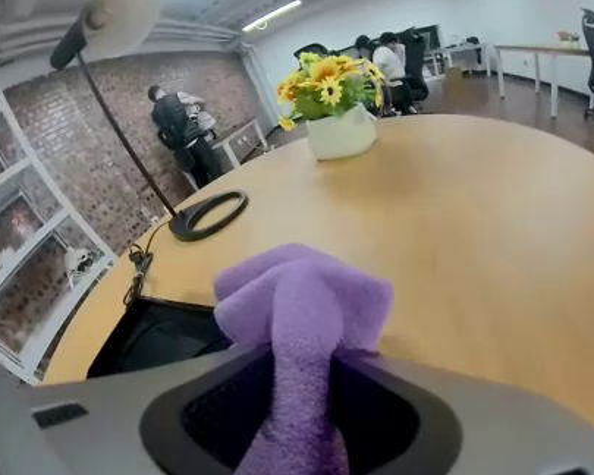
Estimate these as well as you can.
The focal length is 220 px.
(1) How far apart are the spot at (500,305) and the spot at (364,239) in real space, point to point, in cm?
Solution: It comes to 12.4 cm.
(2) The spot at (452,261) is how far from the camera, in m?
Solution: The depth is 0.146 m.
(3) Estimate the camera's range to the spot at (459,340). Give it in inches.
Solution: Estimated at 4.1 in.
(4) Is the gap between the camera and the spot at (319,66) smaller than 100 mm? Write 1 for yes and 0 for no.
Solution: 0
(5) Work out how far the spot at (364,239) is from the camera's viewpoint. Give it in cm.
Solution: I'd estimate 20.4 cm.
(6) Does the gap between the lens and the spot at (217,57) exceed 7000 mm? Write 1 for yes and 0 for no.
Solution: 0
